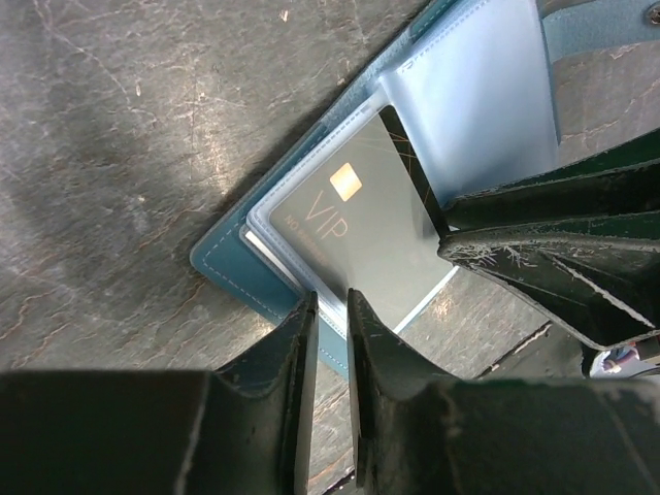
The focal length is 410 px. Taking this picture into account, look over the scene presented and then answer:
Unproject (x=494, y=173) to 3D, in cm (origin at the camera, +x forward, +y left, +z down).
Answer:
(17.7, -6.9, -3.3)

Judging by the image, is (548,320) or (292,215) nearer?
(292,215)

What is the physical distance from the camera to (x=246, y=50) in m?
0.108

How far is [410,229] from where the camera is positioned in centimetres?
15.4

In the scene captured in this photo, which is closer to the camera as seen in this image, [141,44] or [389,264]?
[141,44]

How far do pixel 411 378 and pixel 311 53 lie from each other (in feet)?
0.314

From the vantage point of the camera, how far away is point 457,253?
0.514 ft

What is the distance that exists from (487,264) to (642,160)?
0.062m

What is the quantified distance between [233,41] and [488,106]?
0.331 feet

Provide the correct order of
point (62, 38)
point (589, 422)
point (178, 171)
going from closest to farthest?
point (589, 422)
point (62, 38)
point (178, 171)

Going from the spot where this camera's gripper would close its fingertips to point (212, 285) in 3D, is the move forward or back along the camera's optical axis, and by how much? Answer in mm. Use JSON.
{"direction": "back", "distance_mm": 20}

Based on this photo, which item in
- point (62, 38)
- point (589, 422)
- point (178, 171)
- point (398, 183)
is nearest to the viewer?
point (589, 422)

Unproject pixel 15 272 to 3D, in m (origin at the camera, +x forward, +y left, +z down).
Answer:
(0.098, 0.078, 0.006)

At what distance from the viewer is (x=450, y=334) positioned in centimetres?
22.4

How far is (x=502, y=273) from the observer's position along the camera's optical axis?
0.159 metres

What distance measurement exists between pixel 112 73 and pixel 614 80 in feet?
0.812

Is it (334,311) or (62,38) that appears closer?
(62,38)

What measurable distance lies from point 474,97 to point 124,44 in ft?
0.386

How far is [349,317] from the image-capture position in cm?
12.4

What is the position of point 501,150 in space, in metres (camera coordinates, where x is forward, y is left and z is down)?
(0.173, -0.071, -0.042)

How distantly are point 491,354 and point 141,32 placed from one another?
25.3 cm

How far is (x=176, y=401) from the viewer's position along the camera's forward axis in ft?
0.105

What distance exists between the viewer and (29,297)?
0.333 feet

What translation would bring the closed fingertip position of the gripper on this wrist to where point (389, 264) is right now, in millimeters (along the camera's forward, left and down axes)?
(7, -22, -14)

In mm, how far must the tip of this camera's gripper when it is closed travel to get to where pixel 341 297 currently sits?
5

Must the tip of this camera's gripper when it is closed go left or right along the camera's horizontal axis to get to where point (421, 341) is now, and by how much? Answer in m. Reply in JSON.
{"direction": "right", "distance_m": 0.046}

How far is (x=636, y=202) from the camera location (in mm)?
143
